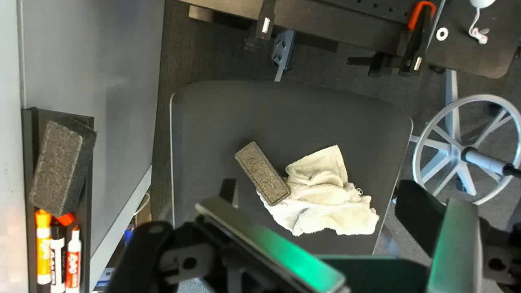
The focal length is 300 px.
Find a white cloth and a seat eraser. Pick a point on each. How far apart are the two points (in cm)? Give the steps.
White cloth: pixel (325, 203), depth ≈ 62.5 cm
Seat eraser: pixel (264, 173), depth ≈ 59.2 cm
Offset in the image plane ≈ 14.5 cm
Depth offset = 62.5 - 59.2 = 3.3 cm
Straight-line distance = sqrt(offset in the image plane^2 + depth offset^2) = sqrt(14.5^2 + 3.3^2) = 14.9 cm
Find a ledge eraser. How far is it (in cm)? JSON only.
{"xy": [61, 167], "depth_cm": 37.7}
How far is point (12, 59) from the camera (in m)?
0.34
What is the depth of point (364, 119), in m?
0.60
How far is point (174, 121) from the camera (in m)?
0.58
